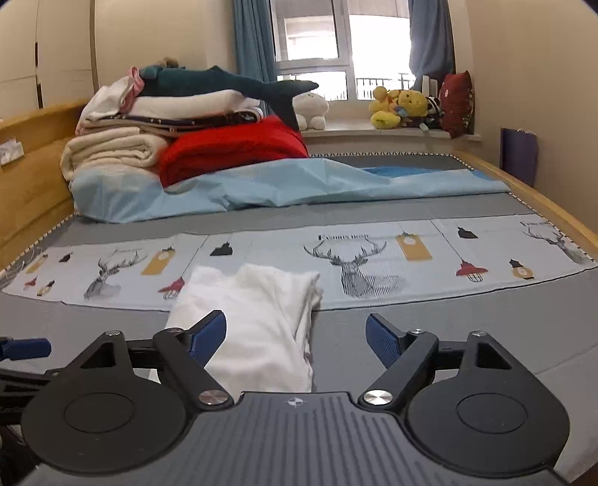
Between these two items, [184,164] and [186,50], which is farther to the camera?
[186,50]

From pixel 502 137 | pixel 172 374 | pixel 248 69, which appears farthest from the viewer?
pixel 248 69

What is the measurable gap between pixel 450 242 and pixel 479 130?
108.2cm

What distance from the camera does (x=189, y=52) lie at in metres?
1.142

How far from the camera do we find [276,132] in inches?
37.38

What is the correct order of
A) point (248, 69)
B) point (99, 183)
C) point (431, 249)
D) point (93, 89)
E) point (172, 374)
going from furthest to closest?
point (248, 69) > point (93, 89) > point (99, 183) > point (431, 249) > point (172, 374)

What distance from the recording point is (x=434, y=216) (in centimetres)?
71.3

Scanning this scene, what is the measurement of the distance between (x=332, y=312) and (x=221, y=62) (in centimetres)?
164.8

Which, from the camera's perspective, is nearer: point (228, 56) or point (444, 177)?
point (444, 177)

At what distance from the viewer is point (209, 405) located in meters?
0.054

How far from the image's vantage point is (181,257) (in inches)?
25.71

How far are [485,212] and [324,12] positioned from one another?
2041mm

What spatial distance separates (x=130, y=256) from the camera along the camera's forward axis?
2.231ft

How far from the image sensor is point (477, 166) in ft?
3.529

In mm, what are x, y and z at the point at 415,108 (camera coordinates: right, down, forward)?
(641, -769, 1286)

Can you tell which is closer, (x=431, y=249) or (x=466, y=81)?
(x=431, y=249)

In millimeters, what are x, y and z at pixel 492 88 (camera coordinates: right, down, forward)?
(1024, -844, 1015)

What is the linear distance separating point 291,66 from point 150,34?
115.8cm

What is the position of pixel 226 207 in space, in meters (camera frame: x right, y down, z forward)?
(-0.230, -0.138, 0.891)

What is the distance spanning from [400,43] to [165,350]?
8.094ft

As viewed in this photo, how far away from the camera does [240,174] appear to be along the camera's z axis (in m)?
0.910

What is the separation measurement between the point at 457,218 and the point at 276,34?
2078mm

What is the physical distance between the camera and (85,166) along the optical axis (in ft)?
3.086
